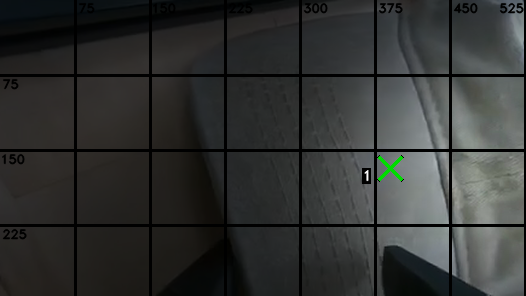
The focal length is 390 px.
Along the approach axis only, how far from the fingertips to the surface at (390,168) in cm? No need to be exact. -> roughly 2 centimeters
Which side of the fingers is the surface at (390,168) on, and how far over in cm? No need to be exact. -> right 2 centimeters
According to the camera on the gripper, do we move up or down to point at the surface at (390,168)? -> up
